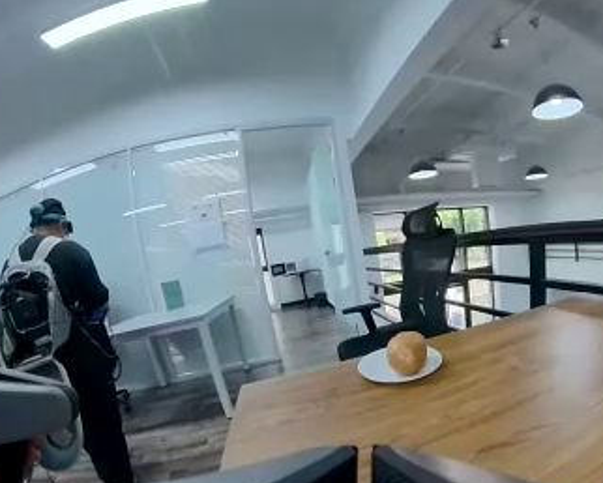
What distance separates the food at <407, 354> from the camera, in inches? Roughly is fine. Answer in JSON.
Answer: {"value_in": 16}
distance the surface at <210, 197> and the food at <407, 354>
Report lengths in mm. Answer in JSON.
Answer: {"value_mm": 2714}
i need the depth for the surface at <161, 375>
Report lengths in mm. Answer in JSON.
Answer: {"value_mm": 2625}
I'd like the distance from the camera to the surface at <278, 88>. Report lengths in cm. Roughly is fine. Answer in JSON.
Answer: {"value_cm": 294}
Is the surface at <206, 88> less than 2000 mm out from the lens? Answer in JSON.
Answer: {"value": false}
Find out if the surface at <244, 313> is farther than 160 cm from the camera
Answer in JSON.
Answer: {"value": true}
